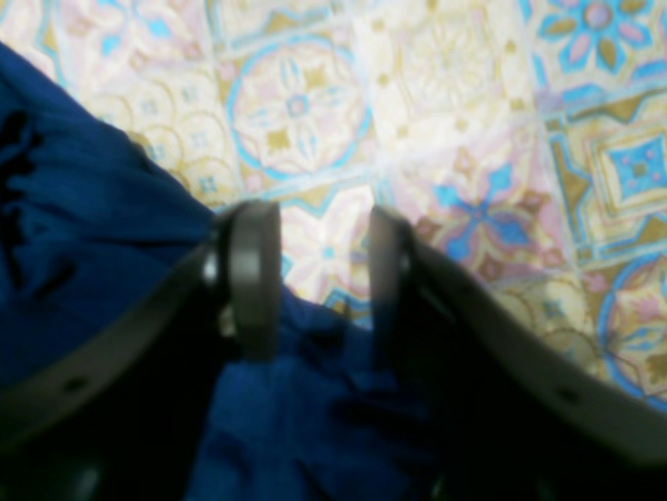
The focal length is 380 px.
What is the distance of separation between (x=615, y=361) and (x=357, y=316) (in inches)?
5.67

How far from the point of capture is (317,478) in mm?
199

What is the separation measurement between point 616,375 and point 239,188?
0.782ft

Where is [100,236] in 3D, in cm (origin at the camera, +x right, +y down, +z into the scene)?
(-13.6, -0.8, 21.6)

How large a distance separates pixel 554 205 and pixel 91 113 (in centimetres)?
28.2

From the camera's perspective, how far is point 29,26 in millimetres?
233

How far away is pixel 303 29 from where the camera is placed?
0.229 m

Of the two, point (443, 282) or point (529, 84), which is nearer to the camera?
point (443, 282)

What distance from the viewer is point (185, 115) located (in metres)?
0.229

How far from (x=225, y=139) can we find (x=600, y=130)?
217 millimetres

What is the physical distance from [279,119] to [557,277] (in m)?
0.184

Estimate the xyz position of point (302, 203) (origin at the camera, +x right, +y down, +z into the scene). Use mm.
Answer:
(-19, -28, 225)

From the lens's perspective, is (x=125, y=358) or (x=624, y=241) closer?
(x=125, y=358)

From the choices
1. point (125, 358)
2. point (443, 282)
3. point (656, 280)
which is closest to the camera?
point (125, 358)

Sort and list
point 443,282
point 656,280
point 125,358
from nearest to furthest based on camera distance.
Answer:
point 125,358, point 443,282, point 656,280

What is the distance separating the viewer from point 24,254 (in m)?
0.216

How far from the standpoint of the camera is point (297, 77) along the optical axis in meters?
0.228

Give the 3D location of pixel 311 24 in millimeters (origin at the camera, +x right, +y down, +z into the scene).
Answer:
(-13, -136, 229)

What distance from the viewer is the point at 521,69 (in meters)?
0.224

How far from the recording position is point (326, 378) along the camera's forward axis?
0.681 ft

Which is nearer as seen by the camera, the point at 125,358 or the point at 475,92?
the point at 125,358

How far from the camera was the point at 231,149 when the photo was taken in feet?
0.747

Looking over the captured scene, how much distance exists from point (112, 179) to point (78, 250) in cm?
4.7
